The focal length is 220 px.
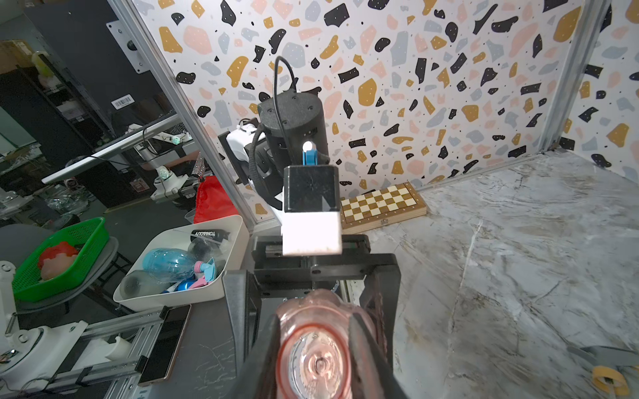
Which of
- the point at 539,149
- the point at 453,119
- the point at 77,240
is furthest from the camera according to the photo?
the point at 77,240

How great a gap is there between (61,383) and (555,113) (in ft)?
4.876

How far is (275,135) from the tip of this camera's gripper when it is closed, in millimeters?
134

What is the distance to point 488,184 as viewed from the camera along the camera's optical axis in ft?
2.132

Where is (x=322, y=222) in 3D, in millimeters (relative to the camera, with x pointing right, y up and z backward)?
(4, -12, -112)

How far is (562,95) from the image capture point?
0.629m

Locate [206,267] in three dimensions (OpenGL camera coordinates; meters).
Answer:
(-0.295, -0.175, -0.610)

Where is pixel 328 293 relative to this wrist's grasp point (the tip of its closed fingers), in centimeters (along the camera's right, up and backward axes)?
(0.6, 0.9, -0.9)

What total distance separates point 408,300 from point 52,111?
4.180 metres

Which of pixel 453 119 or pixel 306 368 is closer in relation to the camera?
pixel 306 368

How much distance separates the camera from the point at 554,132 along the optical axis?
68.3 cm

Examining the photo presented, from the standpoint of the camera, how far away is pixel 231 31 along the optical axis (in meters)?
0.528

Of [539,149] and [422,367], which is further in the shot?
[539,149]

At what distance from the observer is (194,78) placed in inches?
22.44

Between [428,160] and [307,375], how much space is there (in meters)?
0.791

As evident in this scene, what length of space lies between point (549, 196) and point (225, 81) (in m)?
0.872

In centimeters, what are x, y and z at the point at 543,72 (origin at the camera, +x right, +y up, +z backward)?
(62.7, 32.0, -61.2)

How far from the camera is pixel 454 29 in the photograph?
0.553m

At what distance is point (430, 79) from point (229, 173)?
25.16 inches

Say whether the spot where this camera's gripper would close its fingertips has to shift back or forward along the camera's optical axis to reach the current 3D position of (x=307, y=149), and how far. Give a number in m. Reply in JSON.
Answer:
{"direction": "forward", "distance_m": 0.048}

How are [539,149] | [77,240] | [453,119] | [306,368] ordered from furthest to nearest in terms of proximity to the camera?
[77,240] > [539,149] > [453,119] > [306,368]

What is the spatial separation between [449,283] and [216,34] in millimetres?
745

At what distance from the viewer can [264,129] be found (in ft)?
0.614

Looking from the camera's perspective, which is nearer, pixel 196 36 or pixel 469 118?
pixel 196 36

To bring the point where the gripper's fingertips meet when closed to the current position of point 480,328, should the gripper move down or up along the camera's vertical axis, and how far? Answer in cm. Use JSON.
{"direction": "down", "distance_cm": 17.0}

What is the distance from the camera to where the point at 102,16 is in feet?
1.829

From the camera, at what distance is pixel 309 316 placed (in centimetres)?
9.0
